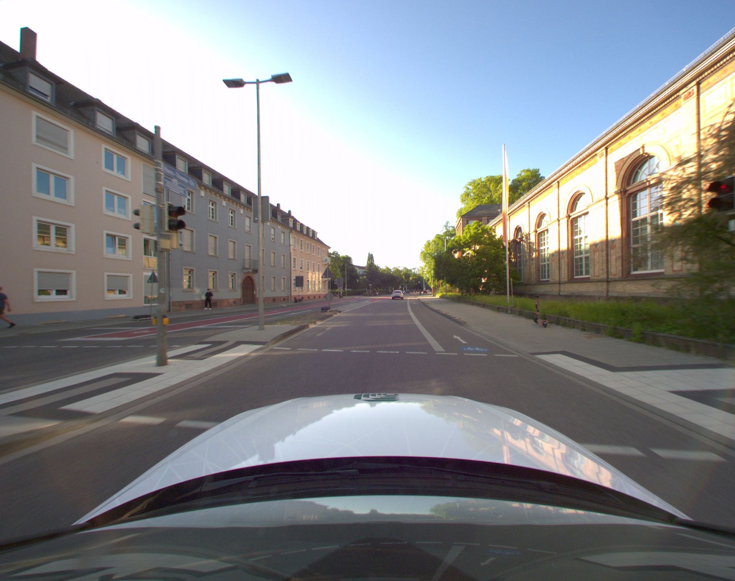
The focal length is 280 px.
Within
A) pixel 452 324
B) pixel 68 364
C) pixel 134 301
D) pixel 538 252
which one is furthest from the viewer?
pixel 538 252

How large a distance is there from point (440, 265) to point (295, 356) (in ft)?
77.9

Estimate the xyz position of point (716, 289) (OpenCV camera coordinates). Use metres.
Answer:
(8.32, 0.02, 6.64)

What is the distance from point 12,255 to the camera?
13220 millimetres

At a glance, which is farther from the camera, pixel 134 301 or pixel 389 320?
pixel 134 301

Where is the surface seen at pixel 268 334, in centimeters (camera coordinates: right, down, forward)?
(-322, 140, 849)

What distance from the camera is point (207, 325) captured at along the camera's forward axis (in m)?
13.1

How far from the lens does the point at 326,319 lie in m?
13.7

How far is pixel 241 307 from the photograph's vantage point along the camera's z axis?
29.5m

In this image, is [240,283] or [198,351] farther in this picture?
[240,283]

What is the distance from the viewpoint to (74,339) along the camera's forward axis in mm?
9757

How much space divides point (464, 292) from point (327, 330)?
65.4 ft

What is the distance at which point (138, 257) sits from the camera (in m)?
19.5

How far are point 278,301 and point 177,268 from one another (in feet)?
55.9

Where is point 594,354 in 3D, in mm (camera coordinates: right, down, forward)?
(4977, 1442, 6163)

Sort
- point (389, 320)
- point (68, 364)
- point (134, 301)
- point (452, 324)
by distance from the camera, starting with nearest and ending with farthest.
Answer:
point (68, 364)
point (452, 324)
point (389, 320)
point (134, 301)

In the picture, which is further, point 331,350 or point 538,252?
point 538,252

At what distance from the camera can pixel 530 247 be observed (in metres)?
25.6

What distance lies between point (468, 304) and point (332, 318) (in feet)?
48.9

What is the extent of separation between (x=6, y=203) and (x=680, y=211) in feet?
82.9

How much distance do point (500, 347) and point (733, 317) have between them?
170 inches

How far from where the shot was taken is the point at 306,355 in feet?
21.1

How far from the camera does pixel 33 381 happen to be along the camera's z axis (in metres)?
4.75
